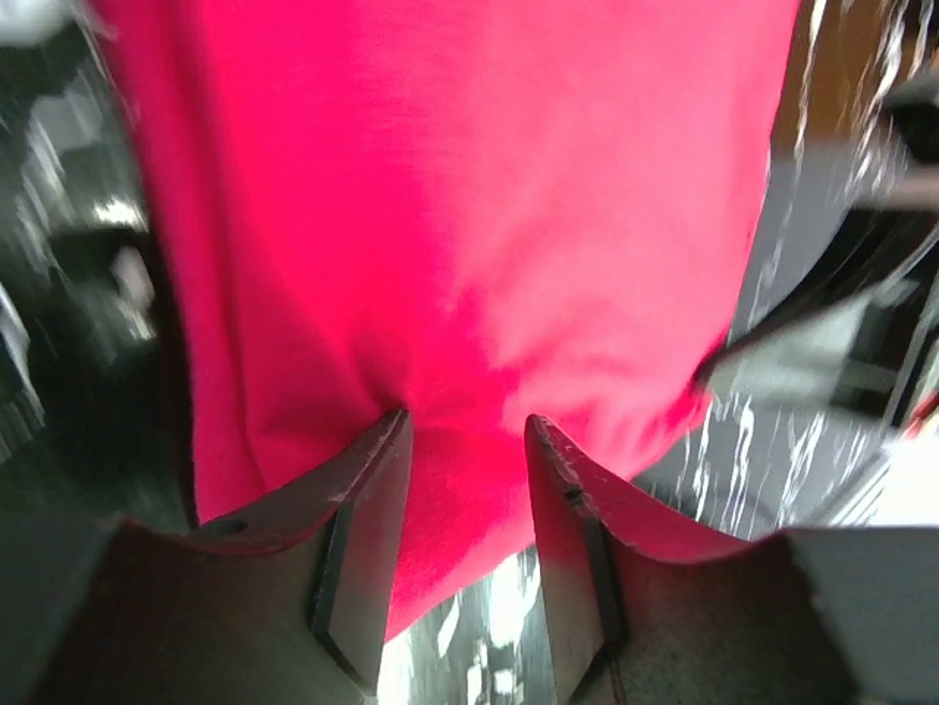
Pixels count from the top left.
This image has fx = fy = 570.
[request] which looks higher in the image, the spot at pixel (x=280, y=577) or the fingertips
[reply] The fingertips
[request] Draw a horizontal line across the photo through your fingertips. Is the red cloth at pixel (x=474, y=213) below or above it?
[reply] Above
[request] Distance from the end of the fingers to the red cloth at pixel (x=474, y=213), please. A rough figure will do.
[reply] Approx. 6 centimeters
